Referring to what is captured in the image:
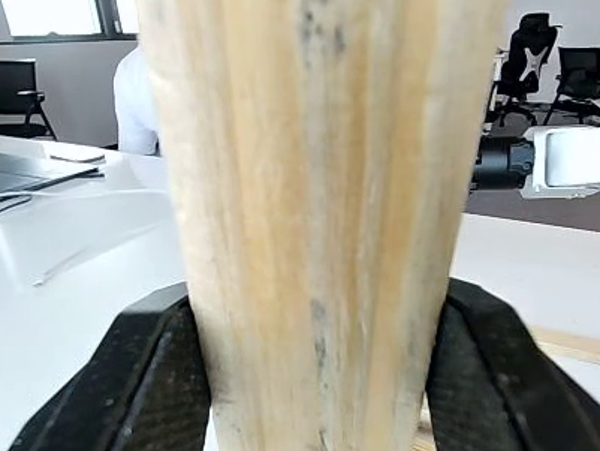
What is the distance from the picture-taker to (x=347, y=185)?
0.060 meters

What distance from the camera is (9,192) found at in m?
0.815

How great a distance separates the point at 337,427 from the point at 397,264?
3.4 cm

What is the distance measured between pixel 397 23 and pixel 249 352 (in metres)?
0.052

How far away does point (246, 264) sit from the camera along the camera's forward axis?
66 mm

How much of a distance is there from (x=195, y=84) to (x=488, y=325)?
54 millimetres

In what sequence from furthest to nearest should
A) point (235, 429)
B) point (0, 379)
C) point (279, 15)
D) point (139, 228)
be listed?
point (139, 228) → point (0, 379) → point (235, 429) → point (279, 15)

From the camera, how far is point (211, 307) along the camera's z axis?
7.2cm

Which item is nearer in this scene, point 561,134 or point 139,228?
point 561,134

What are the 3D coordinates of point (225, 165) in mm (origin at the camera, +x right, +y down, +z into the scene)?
(-10, -8, 61)

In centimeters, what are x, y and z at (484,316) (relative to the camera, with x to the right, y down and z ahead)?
(2.8, 1.4, 6.9)

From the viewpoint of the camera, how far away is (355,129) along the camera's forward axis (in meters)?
0.058

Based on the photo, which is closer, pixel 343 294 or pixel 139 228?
pixel 343 294

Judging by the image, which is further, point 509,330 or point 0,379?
point 0,379

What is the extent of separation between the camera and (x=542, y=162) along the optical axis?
1.272ft

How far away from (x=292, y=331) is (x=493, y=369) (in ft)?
0.095

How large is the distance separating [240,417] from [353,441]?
0.021 metres

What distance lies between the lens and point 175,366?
0.225 ft

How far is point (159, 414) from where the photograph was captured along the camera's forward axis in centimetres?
6.2

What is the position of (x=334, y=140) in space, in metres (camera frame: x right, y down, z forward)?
(0.004, -0.011, 0.059)

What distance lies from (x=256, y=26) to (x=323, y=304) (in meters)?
0.038

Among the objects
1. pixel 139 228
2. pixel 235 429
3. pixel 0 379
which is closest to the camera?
pixel 235 429

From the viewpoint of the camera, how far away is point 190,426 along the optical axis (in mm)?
72
